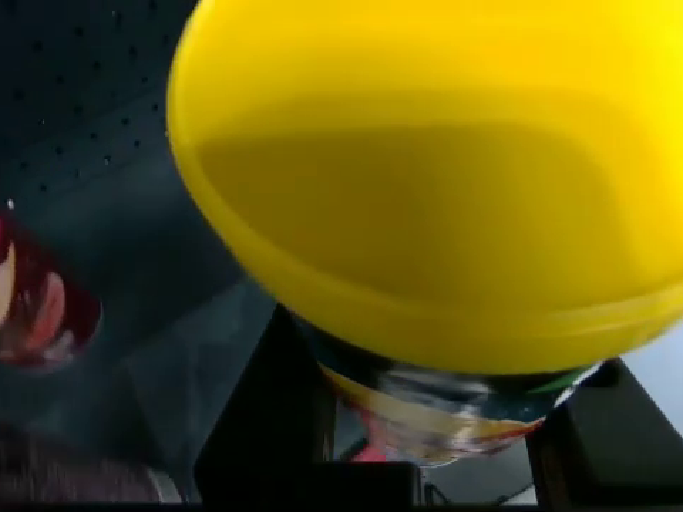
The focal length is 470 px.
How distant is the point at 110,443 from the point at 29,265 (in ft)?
0.372

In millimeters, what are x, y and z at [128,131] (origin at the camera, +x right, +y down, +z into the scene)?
(-169, -99, 388)

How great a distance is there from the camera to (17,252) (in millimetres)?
250

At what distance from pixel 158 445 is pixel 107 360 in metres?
0.069

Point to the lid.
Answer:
[500,157]

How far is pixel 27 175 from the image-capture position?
1.198 ft

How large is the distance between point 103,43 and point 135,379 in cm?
22.9

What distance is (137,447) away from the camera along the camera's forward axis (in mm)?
284

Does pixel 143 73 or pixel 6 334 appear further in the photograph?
pixel 143 73

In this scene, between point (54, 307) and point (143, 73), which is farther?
point (143, 73)

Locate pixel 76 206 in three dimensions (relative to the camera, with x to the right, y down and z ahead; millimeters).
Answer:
(-207, -38, 384)

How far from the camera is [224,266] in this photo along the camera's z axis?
347 mm

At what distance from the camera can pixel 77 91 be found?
34.7 cm

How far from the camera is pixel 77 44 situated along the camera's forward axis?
0.328 m

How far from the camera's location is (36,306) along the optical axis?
26.7 centimetres

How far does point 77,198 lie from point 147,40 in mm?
135

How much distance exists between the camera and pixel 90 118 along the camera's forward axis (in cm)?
36.4
